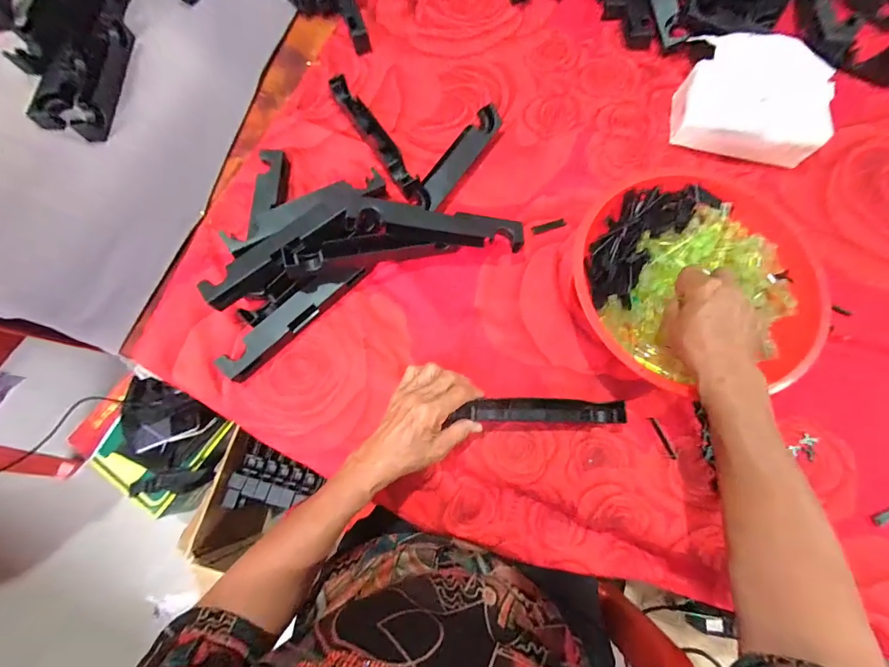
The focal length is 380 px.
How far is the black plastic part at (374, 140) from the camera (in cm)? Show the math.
Edge pixels: (334, 77), (427, 209)
Actual span ≈ 20.7 cm
Apparent span = sqrt((427 - 334)^2 + (209 - 77)^2) = 161 px
Distance = focal length * actual span / apparent span = 380 * 20.7 / 161 = 48.9 cm
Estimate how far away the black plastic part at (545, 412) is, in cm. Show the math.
Edge pixels: (451, 413), (626, 409)
Actual span ≈ 18.5 cm
Apparent span = sqrt((626 - 451)^2 + (413 - 409)^2) = 175 px
Distance = focal length * actual span / apparent span = 380 * 18.5 / 175 = 40.2 cm
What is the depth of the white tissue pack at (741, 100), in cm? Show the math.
Edge pixels: (671, 100), (832, 100)
Actual span ≈ 20.7 cm
Apparent span = 832 - 671 = 161 px
Distance = focal length * actual span / apparent span = 380 * 20.7 / 161 = 48.9 cm
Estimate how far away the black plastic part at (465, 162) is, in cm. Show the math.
Edge pixels: (498, 112), (429, 197)
Actual span ≈ 13.9 cm
Apparent span = sqrt((498 - 429)^2 + (197 - 112)^2) = 109 px
Distance = focal length * actual span / apparent span = 380 * 13.9 / 109 = 48.5 cm
